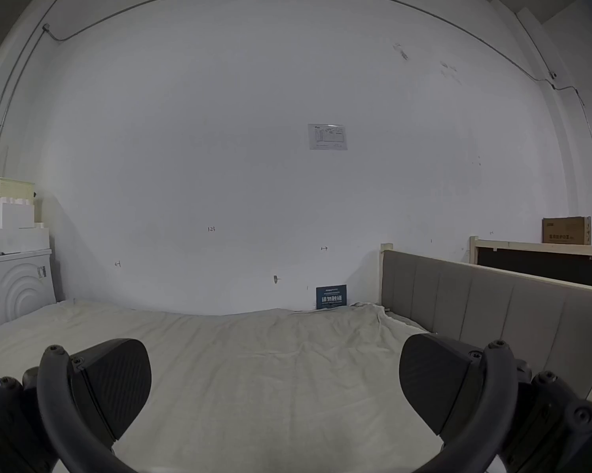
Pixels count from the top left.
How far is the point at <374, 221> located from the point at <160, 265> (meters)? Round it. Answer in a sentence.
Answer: The segment joining the point at <374, 221> and the point at <160, 265> has a length of 1.3 m.
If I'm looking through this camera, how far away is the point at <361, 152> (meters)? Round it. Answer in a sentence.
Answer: The scene depth at the point at <361, 152> is 1.2 m.
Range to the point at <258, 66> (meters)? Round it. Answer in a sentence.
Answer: The camera sees the point at <258, 66> at a depth of 1.1 m.
